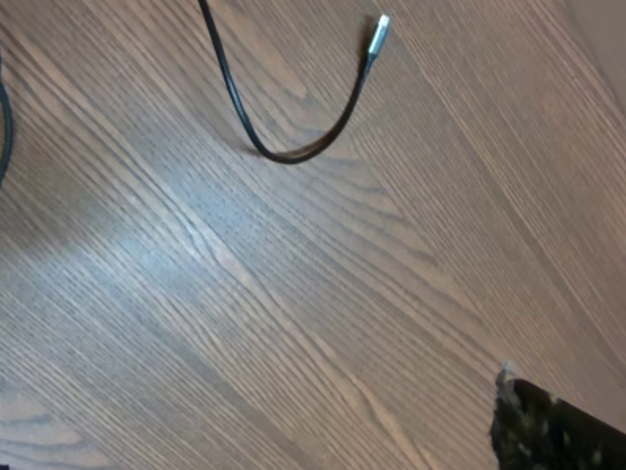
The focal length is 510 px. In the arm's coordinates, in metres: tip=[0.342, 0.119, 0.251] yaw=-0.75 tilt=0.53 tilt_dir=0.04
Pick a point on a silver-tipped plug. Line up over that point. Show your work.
Silver-tipped plug: at (382, 30)
Going straight down, the gripper lands at: (99, 236)
Error right in the picture ≈ 0.203 m
Error up in the picture ≈ 0.148 m
Picture right, in the arm's axes = (cos(yaw), sin(yaw)) = (cos(-0.75), sin(-0.75)) = (0.732, -0.682)
Picture up, in the arm's axes = (-sin(yaw), cos(yaw)) = (0.682, 0.732)
Move = error right × picture right + error up × picture up = 0.203 × (0.732, -0.682) + 0.148 × (0.682, 0.732) = (0.250, -0.030) m
Target = tip + move = (0.342, 0.119) + (0.250, -0.030) = (0.592, 0.089) m
Distance to move = √(0.250² + (-0.030)²) = 0.252 m
Lined up before moving (within 0.02 m)? 0.252 ≥ 0.02, so no
